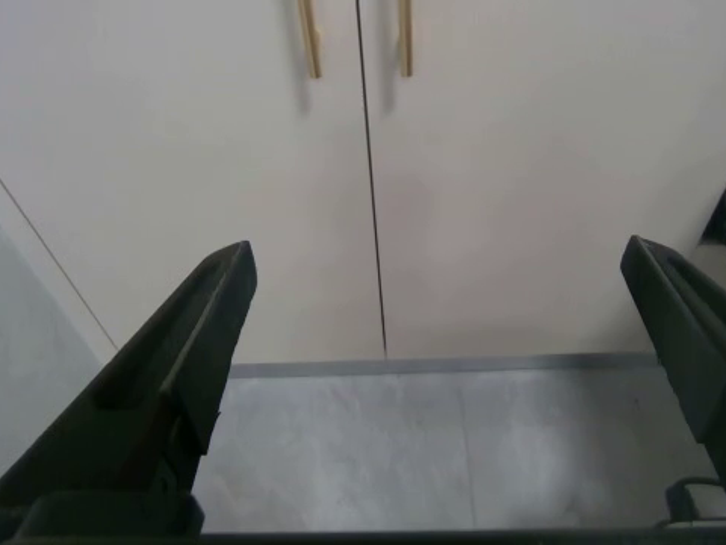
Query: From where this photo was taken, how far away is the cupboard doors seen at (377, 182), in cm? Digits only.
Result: 54.9
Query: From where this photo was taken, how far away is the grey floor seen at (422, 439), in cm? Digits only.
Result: 80.5
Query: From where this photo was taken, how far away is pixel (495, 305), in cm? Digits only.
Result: 68.9
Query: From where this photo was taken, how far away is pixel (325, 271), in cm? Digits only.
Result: 64.5
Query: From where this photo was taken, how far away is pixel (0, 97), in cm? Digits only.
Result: 48.6
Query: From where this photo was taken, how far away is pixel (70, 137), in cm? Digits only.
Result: 51.3
